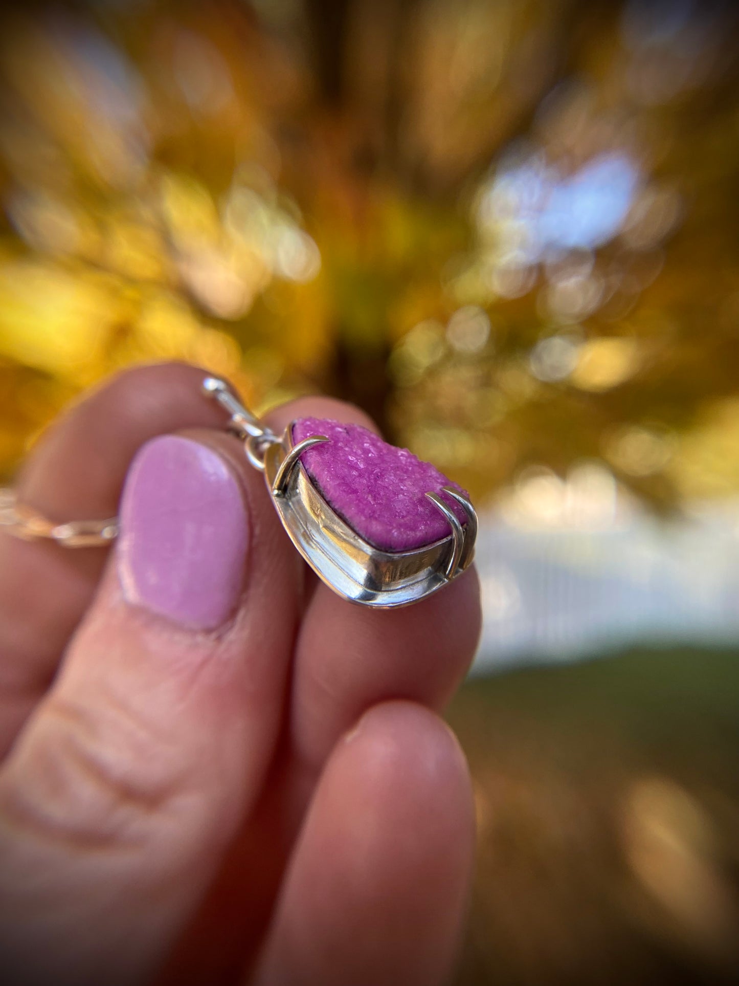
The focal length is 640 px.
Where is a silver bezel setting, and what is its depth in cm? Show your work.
Position in the image: (350, 548)
Edge pixels: (265, 479), (446, 582)
Size in pixels = sqrt((446 - 265)^2 + (582 - 479)^2) = 208 px
True size: about 1.5 cm
Depth = focal length * true size / size in pixels = 640 * 1.5 / 208 = 4.6 cm
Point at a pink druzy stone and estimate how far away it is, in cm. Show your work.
Position in the image: (376, 485)
Edge pixels: (293, 426), (446, 534)
Size in pixels = sqrt((446 - 293)^2 + (534 - 426)^2) = 187 px
True size: about 1.4 cm
Depth = focal length * true size / size in pixels = 640 * 1.4 / 187 = 4.8 cm
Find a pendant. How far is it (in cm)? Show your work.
Position in the image: (359, 507)
Edge pixels: (203, 389), (457, 576)
Size in pixels = sqrt((457 - 203)^2 + (576 - 389)^2) = 315 px
True size: about 2.3 cm
Depth = focal length * true size / size in pixels = 640 * 2.3 / 315 = 4.7 cm
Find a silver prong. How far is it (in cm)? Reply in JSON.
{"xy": [467, 526], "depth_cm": 4.7}
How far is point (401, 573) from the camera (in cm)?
4.5
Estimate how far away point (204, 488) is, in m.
0.053
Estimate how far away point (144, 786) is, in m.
0.051
